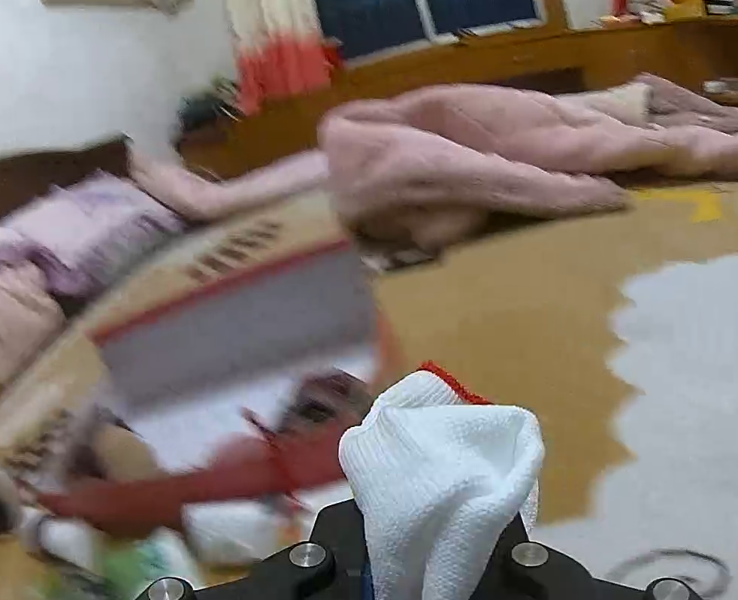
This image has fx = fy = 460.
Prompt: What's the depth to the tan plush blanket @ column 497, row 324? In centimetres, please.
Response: 32.9 centimetres

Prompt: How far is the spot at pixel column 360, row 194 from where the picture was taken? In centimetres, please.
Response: 55.4 centimetres

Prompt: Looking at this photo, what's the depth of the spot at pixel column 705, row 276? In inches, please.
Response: 11.4 inches

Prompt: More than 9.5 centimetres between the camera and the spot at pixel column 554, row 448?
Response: Yes

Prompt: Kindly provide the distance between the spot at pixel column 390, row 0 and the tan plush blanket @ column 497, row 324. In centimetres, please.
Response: 287.5 centimetres

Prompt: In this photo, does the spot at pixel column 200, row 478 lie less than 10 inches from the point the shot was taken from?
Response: Yes

